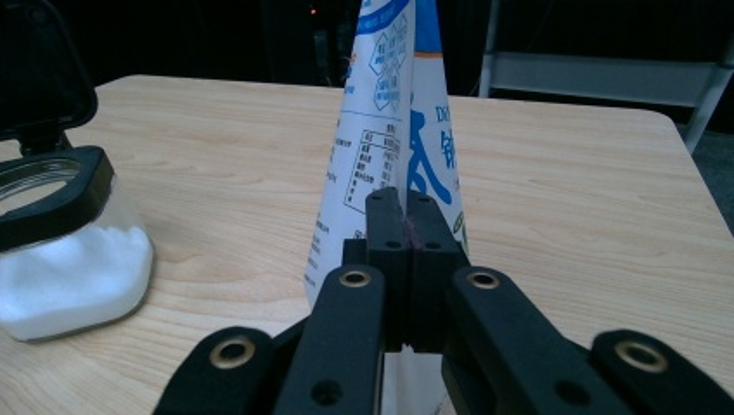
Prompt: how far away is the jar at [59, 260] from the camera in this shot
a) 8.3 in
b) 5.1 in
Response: a)

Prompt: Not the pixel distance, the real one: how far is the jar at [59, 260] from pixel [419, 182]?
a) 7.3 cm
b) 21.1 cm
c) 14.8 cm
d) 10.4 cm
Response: b)

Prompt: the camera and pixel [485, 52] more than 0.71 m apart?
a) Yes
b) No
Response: a)

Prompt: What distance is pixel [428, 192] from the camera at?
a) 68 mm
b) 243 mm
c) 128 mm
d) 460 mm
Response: c)

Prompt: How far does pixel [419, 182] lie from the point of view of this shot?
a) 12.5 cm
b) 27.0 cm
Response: a)

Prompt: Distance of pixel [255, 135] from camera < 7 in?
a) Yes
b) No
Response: b)

